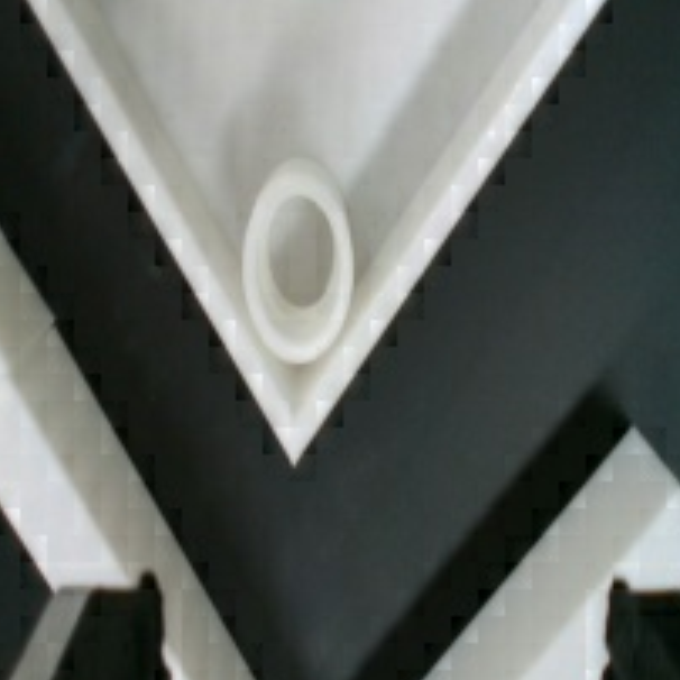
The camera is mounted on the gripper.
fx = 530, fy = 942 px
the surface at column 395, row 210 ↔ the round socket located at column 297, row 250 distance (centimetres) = 3
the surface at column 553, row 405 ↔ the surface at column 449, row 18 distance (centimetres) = 9
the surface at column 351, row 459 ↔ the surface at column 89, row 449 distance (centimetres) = 9
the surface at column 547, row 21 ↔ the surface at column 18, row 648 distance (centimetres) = 23
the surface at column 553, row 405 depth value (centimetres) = 20
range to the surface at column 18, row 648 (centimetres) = 21
